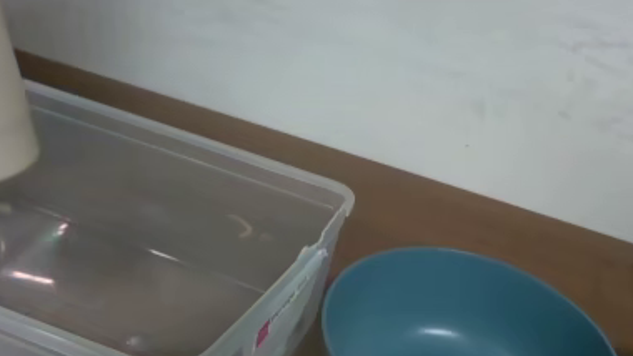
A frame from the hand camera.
Less than 70cm from the camera: is that where point [174, 303] is? (Y/N)
Answer:
Y
Checking: how far is point [129, 132] from point [567, 220]? (Unit: cm) No need to be exact.
Answer:
47cm
the depth at point [9, 105]? (Unit: cm) No need to be exact.
Answer:
36cm
Range to point [627, 343]? (Unit: cm) No need to be exact.
Answer:
40cm
Find the difference in distance from the camera, point [567, 220] versus point [195, 217]. (Unit: cm) No need to be exact.
Answer:
20cm
